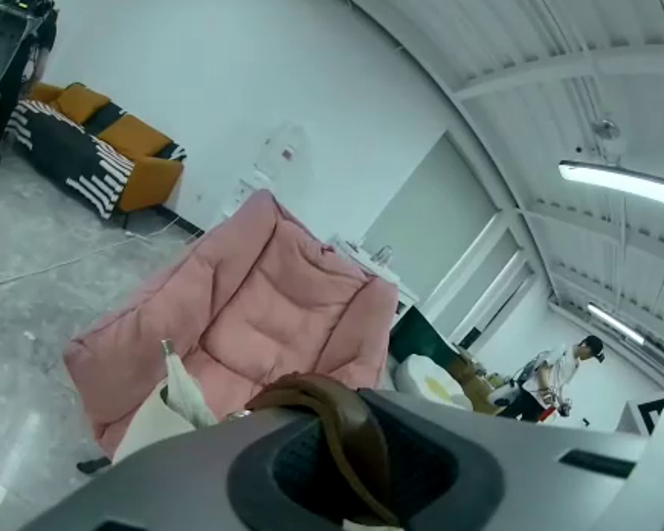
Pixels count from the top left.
How far apart, point to point, are the spot at pixel (441,234) and the spot at pixel (448,74), in metres? Answer in a sentence.
The spot at pixel (448,74) lies at a distance from the spot at pixel (441,234) of about 1.8 m.
How far apart, point to point, are the spot at pixel (521,278) and the spot at pixel (359,452), in metres? Answer in a sentence.
The spot at pixel (359,452) lies at a distance from the spot at pixel (521,278) of about 4.8 m.
How far apart, point to point, are the spot at pixel (394,275) and the brown backpack strap at (354,444), in metres? Answer in a sentence.
The brown backpack strap at (354,444) lies at a distance from the spot at pixel (394,275) of about 2.6 m.
How far apart, point to point, are the spot at pixel (393,131) and the spot at pixel (361,86), in metres? Answer in a sentence.
The spot at pixel (361,86) lies at a distance from the spot at pixel (393,131) of about 0.5 m.
What's nearer the camera in this picture, the spot at pixel (359,452) or the spot at pixel (361,86)? Answer in a sentence.
Of the spot at pixel (359,452) and the spot at pixel (361,86), nearest the camera position is the spot at pixel (359,452).
Okay, the brown backpack strap at (354,444) versus the spot at pixel (521,278): which one's closer to the camera? Answer in a sentence.
For the brown backpack strap at (354,444) versus the spot at pixel (521,278), closer to the camera is the brown backpack strap at (354,444).
